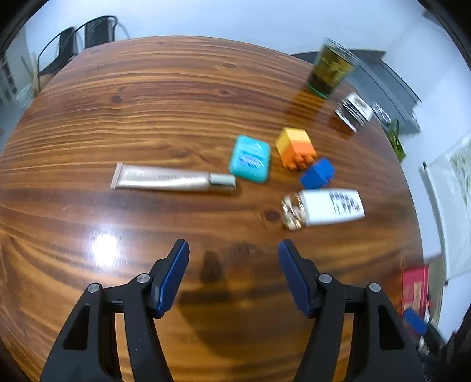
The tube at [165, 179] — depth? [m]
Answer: 0.163m.
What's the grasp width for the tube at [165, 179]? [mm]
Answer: 22mm.
